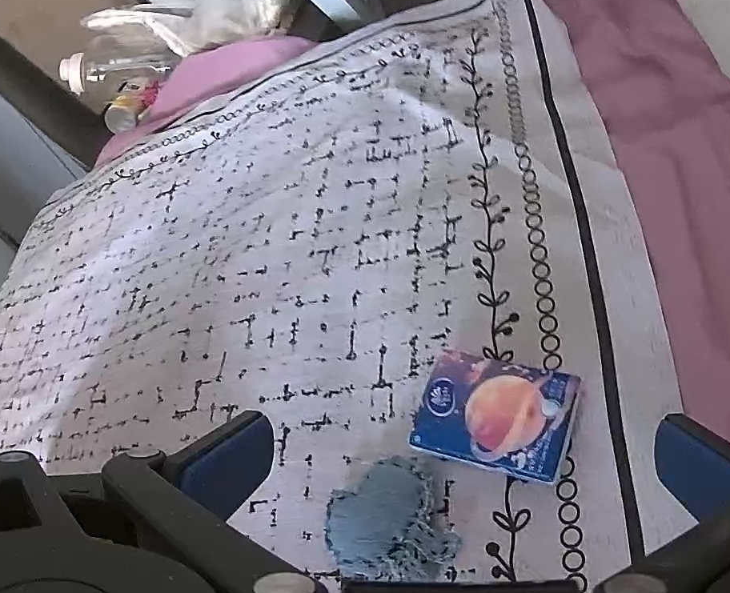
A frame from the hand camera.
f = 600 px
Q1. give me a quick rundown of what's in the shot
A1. A white cloth with black line and vine patterns is spread over something pink. On it, near the gripper, are a blue packet with a ringed planet picture and a frayed blue-grey piece of fabric. A clear plastic bottle and some other clutter are at the top left.

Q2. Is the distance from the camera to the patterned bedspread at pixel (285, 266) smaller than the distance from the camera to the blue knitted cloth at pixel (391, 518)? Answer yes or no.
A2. No

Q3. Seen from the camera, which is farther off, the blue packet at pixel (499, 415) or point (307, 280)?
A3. point (307, 280)

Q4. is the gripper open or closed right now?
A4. The gripper is open, with its fingers spread wide apart.

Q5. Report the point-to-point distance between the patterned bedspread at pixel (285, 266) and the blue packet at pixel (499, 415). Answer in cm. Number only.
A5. 21.1

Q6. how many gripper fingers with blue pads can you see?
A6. Two gripper fingers with blue pads are visible.

